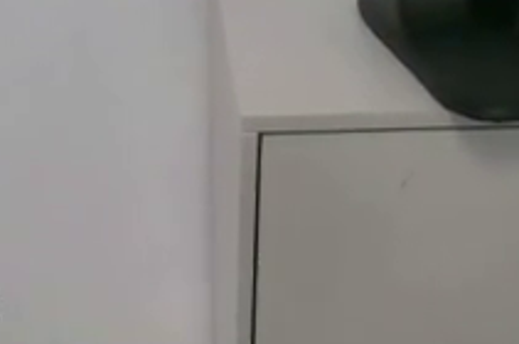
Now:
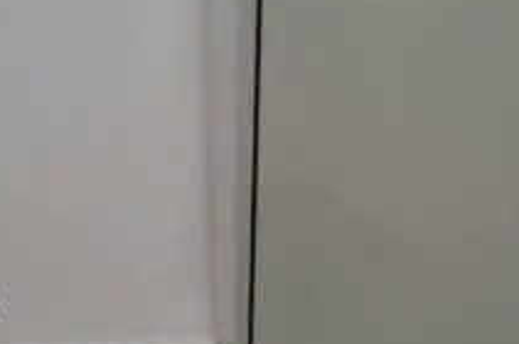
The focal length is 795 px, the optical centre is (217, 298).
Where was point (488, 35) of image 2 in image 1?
out of view
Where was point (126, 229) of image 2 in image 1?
out of view
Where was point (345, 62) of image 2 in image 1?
out of view
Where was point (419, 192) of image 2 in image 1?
out of view
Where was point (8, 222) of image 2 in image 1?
out of view
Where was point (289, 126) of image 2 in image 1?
out of view
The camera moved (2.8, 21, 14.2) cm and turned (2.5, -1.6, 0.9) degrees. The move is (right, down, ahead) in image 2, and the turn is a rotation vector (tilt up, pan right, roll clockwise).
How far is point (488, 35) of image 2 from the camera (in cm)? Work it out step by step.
Match in image 1: out of view, so can't triangulate
Estimated depth ≈ 33.7 cm
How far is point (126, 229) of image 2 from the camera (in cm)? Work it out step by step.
Match in image 1: out of view, so can't triangulate
Estimated depth ≈ 64.6 cm
